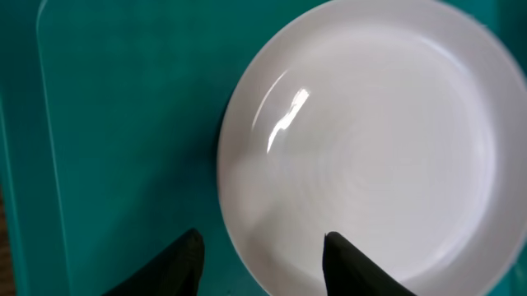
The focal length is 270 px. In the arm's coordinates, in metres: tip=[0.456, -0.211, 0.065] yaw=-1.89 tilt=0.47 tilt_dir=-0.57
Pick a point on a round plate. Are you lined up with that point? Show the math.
Round plate: at (372, 152)
Spot straight below the gripper: (250, 211)
Offset right in the picture ≈ 0.072 m
Offset up in the picture ≈ 0.032 m
Picture right, in the arm's axes = (cos(yaw), sin(yaw)) = (cos(-1.89), sin(-1.89)) = (-0.314, -0.949)
Picture up, in the arm's axes = (-sin(yaw), cos(yaw)) = (0.949, -0.314)
Move = offset right × picture right + offset up × picture up = 0.072 × (-0.314, -0.949) + 0.032 × (0.949, -0.314) = (0.008, -0.078) m
New position = tip + move = (0.456, -0.211) + (0.008, -0.078) = (0.464, -0.289) m
Length of the move = √(0.008² + (-0.078)²) = 0.078 m
Lined up (within 0.02 m)? 0.078 ≥ 0.02, so no
